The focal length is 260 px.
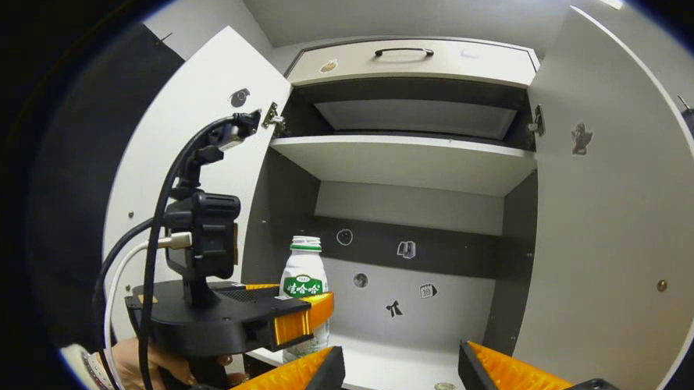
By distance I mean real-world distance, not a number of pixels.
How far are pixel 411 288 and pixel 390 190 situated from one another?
0.271 meters

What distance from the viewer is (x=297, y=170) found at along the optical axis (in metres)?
0.568

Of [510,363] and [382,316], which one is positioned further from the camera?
[382,316]

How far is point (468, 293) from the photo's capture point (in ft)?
1.527

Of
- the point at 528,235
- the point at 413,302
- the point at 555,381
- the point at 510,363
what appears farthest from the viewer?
the point at 413,302

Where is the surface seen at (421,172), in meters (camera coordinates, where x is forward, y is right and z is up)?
(0.487, 0.149, 0.054)

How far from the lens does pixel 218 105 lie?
316 millimetres

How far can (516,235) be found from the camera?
1.226ft

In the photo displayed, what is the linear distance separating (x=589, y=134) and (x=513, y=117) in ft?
1.099

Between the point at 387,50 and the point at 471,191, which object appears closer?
the point at 387,50

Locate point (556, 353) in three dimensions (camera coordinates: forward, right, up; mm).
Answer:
(124, 197, -168)

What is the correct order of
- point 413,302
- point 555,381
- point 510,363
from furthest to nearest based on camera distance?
point 413,302, point 510,363, point 555,381

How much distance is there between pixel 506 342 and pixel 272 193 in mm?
541

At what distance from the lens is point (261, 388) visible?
0.076 metres

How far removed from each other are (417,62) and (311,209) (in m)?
0.456

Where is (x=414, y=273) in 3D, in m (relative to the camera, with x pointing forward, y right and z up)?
(0.519, 0.151, -0.201)

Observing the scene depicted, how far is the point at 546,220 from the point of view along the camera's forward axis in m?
0.238

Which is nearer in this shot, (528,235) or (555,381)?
(555,381)

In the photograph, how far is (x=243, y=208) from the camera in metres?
0.399

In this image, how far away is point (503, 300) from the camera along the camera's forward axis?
367mm

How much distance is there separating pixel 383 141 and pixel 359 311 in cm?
43.7

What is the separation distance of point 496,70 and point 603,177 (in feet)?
0.995

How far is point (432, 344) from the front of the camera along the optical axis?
455mm
